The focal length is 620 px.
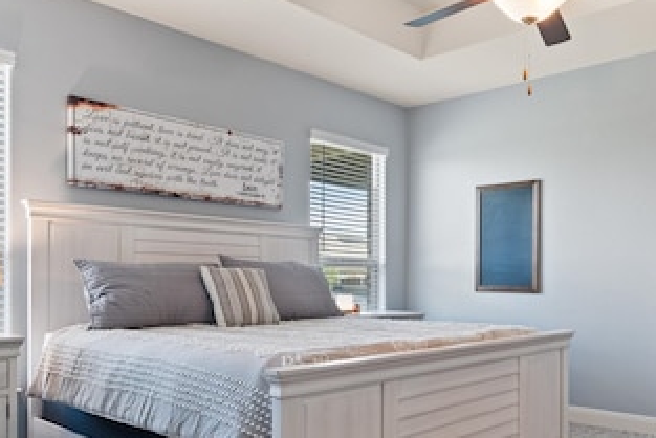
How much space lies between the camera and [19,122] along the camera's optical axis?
347 cm

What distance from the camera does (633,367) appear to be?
3.84 m

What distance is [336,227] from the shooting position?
497 centimetres

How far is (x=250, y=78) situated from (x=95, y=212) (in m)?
1.44

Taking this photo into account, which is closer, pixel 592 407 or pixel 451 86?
pixel 592 407

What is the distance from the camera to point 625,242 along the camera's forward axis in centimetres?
400

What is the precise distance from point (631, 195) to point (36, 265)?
3.59 m

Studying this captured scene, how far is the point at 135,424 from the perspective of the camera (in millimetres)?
2364

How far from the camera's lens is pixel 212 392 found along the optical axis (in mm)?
2045

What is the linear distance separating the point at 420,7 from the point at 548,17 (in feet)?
6.17

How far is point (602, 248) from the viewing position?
4110mm

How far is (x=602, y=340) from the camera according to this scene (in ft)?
13.2

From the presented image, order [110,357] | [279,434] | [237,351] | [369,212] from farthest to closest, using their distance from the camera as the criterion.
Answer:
[369,212] > [110,357] > [237,351] > [279,434]

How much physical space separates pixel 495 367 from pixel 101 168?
2426 mm

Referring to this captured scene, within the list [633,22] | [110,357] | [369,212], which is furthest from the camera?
[369,212]

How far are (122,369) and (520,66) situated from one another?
324 centimetres

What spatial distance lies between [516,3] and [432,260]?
10.3 feet

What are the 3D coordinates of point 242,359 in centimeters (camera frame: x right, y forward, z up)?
(-27, 204, -46)

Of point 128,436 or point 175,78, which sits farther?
point 175,78

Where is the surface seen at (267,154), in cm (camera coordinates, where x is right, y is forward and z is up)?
(-39, 442, 42)

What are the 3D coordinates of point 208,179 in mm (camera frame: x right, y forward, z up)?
(-728, 4120, 231)

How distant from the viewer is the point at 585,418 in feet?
13.3

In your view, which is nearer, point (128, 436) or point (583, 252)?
point (128, 436)
